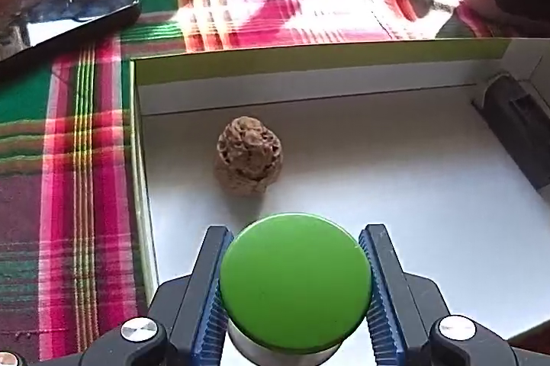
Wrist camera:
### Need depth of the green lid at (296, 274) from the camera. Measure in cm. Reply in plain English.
The green lid at (296, 274) is at a depth of 9.8 cm.

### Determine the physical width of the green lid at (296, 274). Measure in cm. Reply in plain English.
To grasp the green lid at (296, 274), the gripper must open about 3.2 cm.

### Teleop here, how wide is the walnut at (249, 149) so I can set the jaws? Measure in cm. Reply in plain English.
To grasp the walnut at (249, 149), the gripper must open about 2.6 cm.

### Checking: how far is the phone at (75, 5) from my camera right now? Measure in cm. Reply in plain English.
The distance from the camera to the phone at (75, 5) is 25.1 cm.

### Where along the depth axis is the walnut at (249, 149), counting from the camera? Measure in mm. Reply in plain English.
The z-distance from the camera to the walnut at (249, 149) is 176 mm.

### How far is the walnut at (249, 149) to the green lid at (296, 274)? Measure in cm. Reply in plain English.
The distance of the walnut at (249, 149) from the green lid at (296, 274) is about 8.3 cm.

